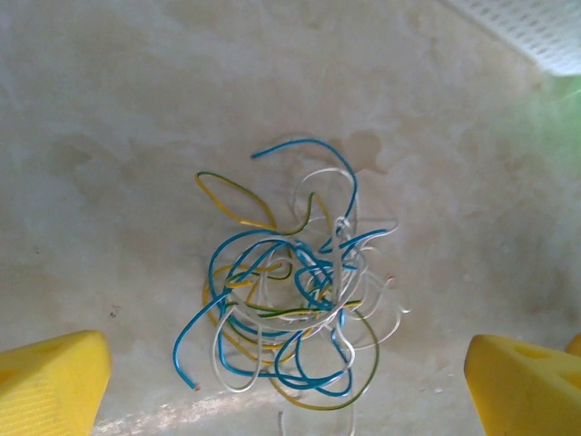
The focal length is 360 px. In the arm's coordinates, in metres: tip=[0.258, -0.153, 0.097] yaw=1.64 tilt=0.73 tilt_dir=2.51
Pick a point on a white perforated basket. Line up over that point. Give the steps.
White perforated basket: at (543, 27)
Where the gripper would land: (207, 312)
Offset right in the picture ≈ 0.225 m
Offset up in the picture ≈ 0.183 m
Picture right, in the arm's axes = (cos(yaw), sin(yaw)) = (cos(1.64), sin(1.64)) = (-0.069, 0.998)
Picture up, in the arm's axes = (-sin(yaw), cos(yaw)) = (-0.998, -0.069)
Move = offset right × picture right + offset up × picture up = 0.225 × (-0.069, 0.998) + 0.183 × (-0.998, -0.069) = (-0.198, 0.212) m
Goal = tip + move = (0.258, -0.153) + (-0.198, 0.212) = (0.060, 0.059) m
Distance to move = √((-0.198)² + 0.212²) = 0.290 m
Lined up before the move (within 0.02 m)? 0.290 ≥ 0.02, so no
